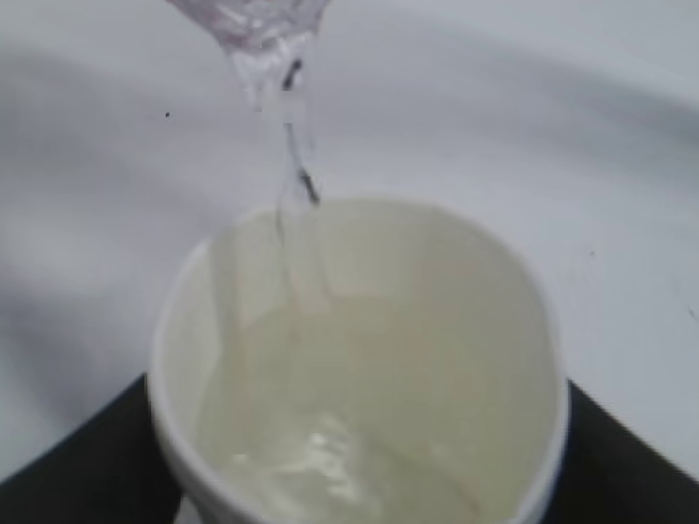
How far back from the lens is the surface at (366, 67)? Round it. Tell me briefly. About 40 cm from the camera.
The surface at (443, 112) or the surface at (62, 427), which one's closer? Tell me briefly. The surface at (62, 427) is the nearer one.
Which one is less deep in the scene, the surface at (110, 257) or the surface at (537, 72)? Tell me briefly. the surface at (110, 257)
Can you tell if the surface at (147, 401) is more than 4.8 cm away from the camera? Yes.
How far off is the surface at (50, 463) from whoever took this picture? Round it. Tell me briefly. That's 9 cm.
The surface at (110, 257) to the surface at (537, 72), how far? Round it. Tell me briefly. About 29 cm.
